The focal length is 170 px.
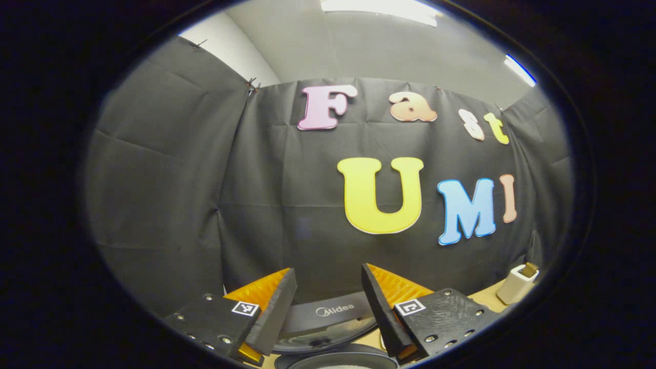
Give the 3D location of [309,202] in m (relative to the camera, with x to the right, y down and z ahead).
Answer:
(-0.068, 0.071, 0.610)

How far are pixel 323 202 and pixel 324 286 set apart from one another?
0.378 meters

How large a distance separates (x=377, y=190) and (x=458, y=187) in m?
0.378

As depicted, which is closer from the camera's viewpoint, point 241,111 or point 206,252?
point 206,252

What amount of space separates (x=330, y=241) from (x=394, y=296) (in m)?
0.498

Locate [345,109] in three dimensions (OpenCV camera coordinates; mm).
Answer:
(85, -424, 718)

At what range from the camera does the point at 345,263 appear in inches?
21.05

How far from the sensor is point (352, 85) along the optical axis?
0.778m

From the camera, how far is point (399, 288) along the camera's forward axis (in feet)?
0.309

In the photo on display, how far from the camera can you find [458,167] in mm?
558

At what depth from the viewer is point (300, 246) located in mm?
568

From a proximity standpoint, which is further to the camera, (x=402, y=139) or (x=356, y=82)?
(x=356, y=82)

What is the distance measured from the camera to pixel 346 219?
0.573 m

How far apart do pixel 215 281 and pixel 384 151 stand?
98.3 cm

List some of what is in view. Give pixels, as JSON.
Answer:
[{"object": "rice cooker", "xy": [328, 313]}]

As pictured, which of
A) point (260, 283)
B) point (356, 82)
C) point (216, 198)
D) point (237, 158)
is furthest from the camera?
point (356, 82)

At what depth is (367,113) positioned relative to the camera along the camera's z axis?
2.301 feet

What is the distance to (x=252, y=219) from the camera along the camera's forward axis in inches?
24.08
